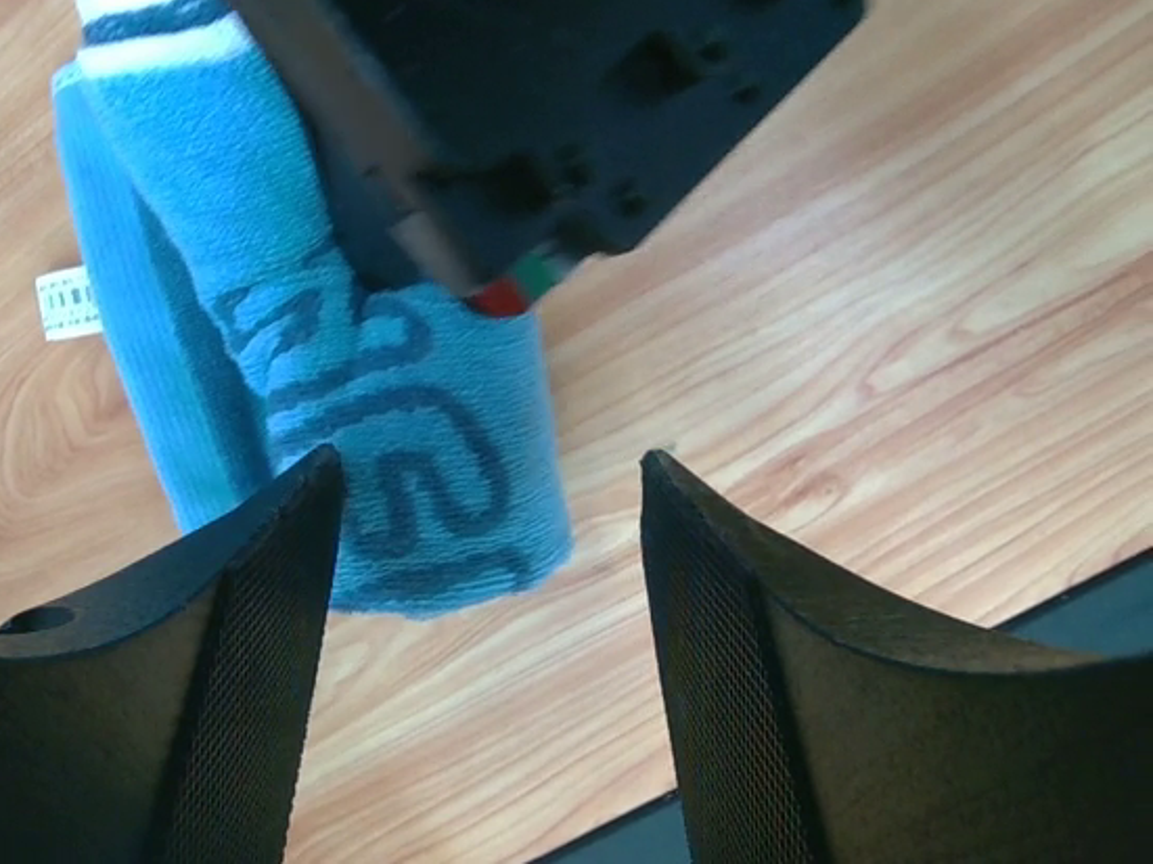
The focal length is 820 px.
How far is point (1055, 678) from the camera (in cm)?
4.0
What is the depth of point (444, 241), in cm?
7.1
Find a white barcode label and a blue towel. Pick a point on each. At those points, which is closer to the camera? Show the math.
White barcode label: at (68, 304), depth ≈ 19.0 cm
Blue towel: at (258, 356), depth ≈ 15.5 cm
Depths: 15.5 < 19.0
Closer: blue towel
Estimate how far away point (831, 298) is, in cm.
19.1
